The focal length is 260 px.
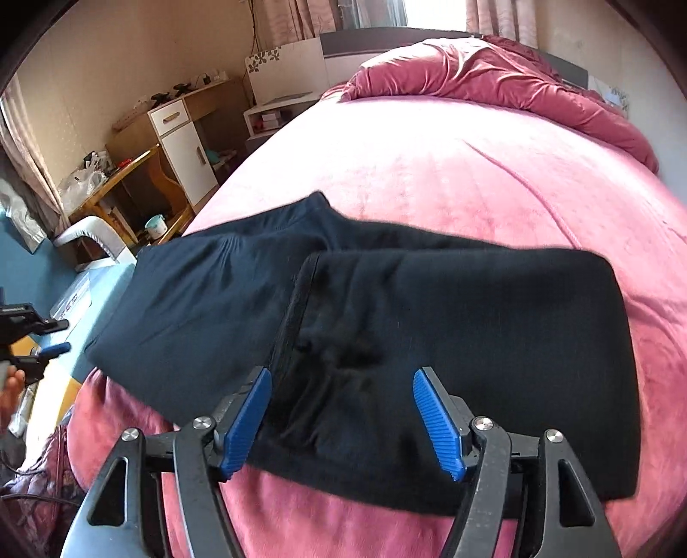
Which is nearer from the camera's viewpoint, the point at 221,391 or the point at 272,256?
the point at 221,391

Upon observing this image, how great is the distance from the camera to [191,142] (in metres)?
1.11

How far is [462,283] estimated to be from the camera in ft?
0.52

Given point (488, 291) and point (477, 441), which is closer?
point (477, 441)

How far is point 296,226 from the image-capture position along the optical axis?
0.865ft

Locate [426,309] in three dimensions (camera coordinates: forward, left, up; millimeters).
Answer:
(165, -54, -7)

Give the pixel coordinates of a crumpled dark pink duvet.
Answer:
(494, 82)

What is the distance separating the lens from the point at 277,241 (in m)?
0.26

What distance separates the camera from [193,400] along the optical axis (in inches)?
6.75

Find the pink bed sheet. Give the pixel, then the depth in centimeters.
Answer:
(430, 172), 32.5 centimeters

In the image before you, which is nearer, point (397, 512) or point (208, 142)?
point (397, 512)

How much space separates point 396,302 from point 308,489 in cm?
14.0

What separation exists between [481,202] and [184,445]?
1.100 feet

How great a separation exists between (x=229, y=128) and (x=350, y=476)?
221.4 cm

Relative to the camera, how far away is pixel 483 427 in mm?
69

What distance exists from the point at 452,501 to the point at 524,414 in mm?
65

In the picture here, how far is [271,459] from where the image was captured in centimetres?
13.7

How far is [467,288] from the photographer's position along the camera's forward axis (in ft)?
0.52

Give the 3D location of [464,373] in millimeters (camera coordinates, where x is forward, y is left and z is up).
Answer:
(140, -73, -45)
